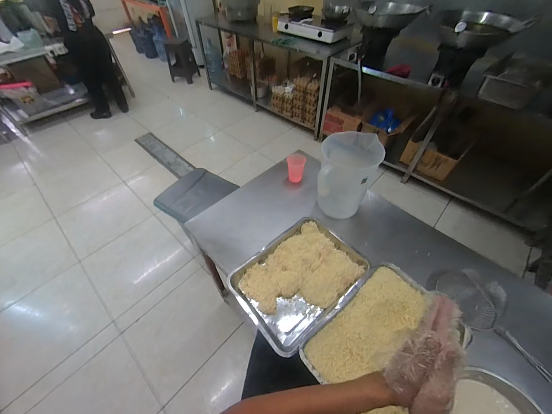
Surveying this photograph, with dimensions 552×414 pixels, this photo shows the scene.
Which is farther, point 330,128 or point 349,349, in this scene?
point 330,128

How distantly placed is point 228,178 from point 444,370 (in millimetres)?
1981

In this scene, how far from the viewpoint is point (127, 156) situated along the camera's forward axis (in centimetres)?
243.4

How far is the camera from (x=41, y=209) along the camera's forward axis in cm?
199.7

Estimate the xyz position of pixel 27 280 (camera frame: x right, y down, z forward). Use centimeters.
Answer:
(-171.7, 50.9, 160.6)

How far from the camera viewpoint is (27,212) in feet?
6.430

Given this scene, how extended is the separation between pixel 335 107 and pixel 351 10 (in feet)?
2.506

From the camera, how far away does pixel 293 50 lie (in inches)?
92.72

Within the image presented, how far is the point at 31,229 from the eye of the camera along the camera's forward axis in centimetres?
184.2

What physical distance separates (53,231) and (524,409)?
2651 mm

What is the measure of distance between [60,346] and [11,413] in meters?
0.303

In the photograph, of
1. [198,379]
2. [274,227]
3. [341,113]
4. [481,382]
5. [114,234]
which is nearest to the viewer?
[481,382]

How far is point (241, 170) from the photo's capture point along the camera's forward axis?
7.314 ft

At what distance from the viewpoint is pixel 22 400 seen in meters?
1.198

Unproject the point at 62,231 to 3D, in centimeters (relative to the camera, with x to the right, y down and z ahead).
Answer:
(-167.6, 19.1, 182.5)

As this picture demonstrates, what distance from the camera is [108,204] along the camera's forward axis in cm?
206.4

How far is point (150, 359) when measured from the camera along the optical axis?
4.260 feet

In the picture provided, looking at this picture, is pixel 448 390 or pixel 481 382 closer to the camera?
pixel 448 390

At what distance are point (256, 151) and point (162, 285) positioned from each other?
4.923ft

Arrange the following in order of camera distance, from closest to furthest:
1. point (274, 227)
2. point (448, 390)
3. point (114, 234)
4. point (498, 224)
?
point (448, 390) < point (274, 227) < point (498, 224) < point (114, 234)

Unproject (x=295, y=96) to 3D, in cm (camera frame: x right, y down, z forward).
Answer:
(20.7, -116.8, 243.8)

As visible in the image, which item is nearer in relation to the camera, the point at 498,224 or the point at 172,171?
the point at 498,224

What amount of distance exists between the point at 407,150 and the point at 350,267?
1.817 metres
